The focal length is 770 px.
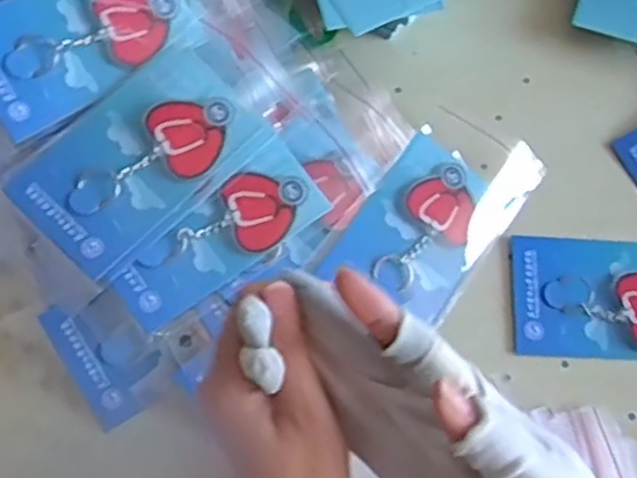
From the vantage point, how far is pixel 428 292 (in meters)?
0.485

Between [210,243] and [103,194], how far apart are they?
67mm

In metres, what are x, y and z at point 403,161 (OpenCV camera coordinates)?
(0.056, -0.051, 0.506)

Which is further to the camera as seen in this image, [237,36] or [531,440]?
[237,36]

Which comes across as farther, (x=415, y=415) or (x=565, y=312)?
(x=565, y=312)

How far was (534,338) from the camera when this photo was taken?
1.584ft

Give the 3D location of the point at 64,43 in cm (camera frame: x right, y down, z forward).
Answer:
(-15.3, -11.8, 47.5)

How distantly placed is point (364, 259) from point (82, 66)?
8.19 inches

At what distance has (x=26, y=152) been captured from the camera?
468 millimetres

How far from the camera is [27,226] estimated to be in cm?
45.0

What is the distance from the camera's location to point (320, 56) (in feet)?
1.769

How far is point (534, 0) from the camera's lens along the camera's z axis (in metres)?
0.577

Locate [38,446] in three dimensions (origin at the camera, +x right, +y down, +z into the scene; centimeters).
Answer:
(-16.3, 12.1, 45.7)

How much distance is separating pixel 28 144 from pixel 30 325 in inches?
4.21

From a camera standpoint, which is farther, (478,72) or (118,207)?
(478,72)

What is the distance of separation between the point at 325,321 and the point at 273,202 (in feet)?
0.542

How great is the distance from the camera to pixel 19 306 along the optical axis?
1.507ft

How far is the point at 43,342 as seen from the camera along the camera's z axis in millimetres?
462

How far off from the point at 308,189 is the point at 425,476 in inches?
8.53

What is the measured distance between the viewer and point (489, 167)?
1.734 feet

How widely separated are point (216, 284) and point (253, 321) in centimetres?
16.2

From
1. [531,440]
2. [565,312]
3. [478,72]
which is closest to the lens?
[531,440]

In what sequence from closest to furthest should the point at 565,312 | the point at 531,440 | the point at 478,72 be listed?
the point at 531,440
the point at 565,312
the point at 478,72
